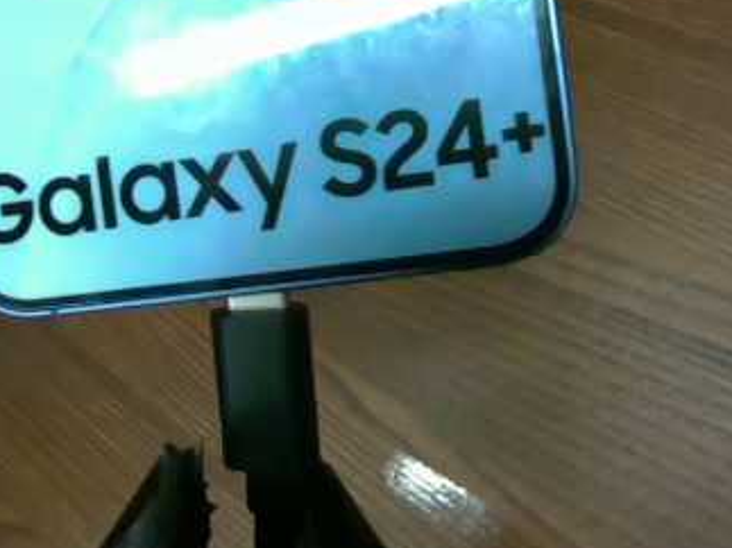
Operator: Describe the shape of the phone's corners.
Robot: Rounded
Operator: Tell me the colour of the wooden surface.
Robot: The wooden surface is brown.
Operator: what is distance between the charger at 266,386 and the spot at pixel 94,96
I need it in mm. Digits only.
Robot: 41
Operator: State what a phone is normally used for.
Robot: It is normally used for making calls, sending messages and running apps.
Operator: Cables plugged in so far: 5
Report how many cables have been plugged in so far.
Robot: 5 cables
